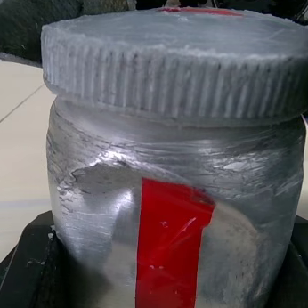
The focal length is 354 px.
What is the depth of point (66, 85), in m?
0.057
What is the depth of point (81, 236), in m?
0.066
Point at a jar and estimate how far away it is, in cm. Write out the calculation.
Location: (175, 266)
Edge pixels: (51, 204), (297, 204)
Size in the image = 297 - 51 = 246 px
Actual size ≈ 4.6 cm
Distance from the camera = focal length × actual size / size in the image = 354 × 4.6 / 246 = 6.6 cm
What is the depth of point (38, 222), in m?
0.078
